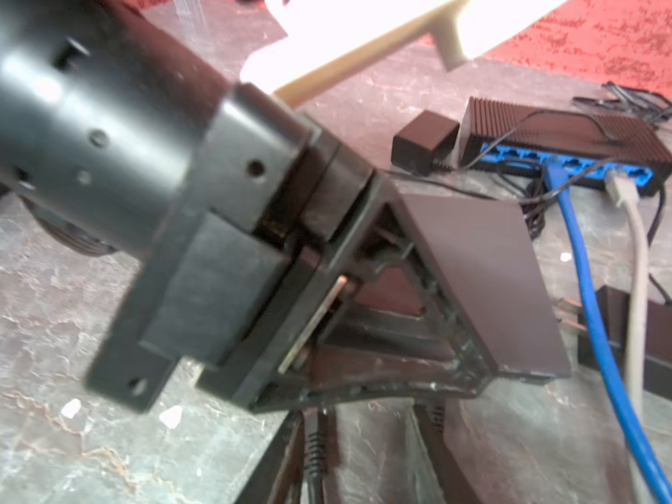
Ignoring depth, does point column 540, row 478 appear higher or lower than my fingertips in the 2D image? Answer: lower
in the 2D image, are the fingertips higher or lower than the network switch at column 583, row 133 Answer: lower
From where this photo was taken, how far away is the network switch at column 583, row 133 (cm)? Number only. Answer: 23.7
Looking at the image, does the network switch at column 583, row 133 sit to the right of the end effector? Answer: yes
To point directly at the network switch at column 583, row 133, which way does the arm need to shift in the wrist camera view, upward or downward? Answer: up
